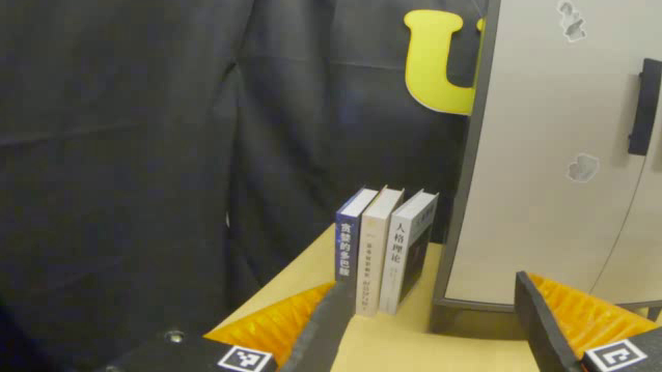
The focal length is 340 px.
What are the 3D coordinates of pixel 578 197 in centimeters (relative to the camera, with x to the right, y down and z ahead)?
(34.3, 3.7, 37.7)

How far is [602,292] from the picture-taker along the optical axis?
41.6cm

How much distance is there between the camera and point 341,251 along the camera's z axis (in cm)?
59.3

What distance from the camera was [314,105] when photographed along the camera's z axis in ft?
3.379

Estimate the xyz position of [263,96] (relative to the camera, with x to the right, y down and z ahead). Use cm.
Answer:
(-23.6, -31.8, 105.1)

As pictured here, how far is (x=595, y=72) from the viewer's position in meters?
0.309

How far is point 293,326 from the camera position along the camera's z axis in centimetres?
12.7

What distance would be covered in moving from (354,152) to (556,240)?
0.730 metres

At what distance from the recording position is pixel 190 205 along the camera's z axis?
959 mm

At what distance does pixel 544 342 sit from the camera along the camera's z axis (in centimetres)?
9.3

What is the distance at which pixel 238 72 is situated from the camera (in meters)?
1.033

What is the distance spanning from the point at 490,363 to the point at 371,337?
0.231m

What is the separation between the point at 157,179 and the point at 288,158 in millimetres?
456

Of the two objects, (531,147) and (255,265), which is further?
(255,265)

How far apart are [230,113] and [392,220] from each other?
2.321ft

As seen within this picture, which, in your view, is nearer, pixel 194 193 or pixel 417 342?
pixel 417 342

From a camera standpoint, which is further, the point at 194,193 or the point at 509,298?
the point at 194,193

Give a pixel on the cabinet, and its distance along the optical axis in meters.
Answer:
(596,94), 0.319 meters
